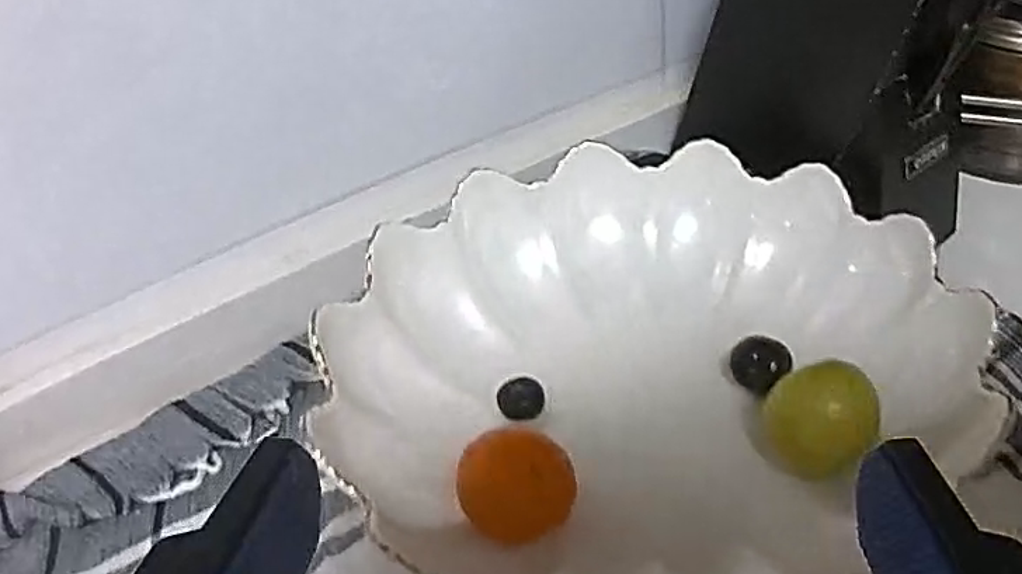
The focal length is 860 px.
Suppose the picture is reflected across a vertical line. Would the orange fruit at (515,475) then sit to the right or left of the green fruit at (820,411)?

right

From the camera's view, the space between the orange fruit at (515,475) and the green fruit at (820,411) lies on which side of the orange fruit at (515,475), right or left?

right

